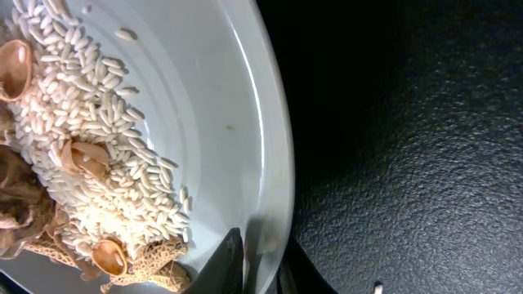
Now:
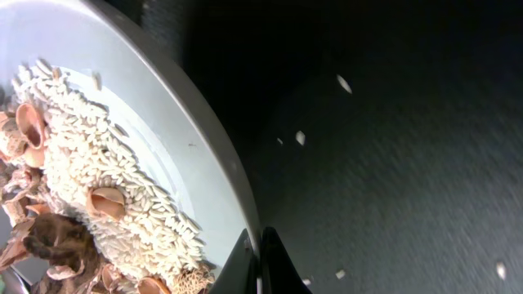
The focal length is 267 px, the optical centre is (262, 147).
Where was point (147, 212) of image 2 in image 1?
moved
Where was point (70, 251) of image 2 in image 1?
moved
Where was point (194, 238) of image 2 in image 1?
moved
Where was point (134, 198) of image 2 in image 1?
moved
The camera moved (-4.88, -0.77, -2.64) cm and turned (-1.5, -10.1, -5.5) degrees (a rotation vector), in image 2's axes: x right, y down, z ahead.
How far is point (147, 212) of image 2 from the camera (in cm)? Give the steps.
Same point in image 1: it moved, so can't triangulate
Depth by eye ≈ 12.6 cm
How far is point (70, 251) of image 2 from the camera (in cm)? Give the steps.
Same point in image 1: it moved, so can't triangulate
Depth by eye ≈ 14.1 cm
